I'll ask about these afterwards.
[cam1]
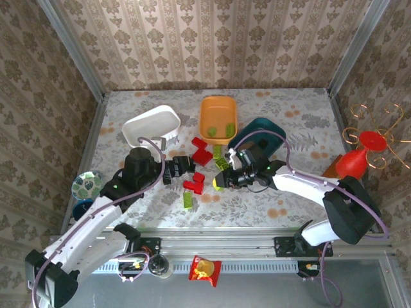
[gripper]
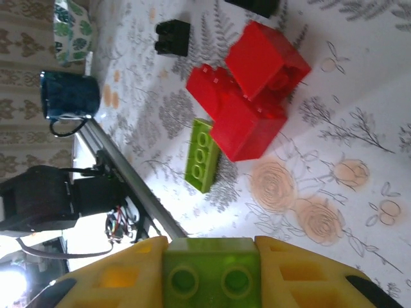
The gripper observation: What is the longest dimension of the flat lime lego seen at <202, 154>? roughly 2.6 in
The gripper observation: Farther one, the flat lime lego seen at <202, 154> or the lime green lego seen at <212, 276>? the flat lime lego
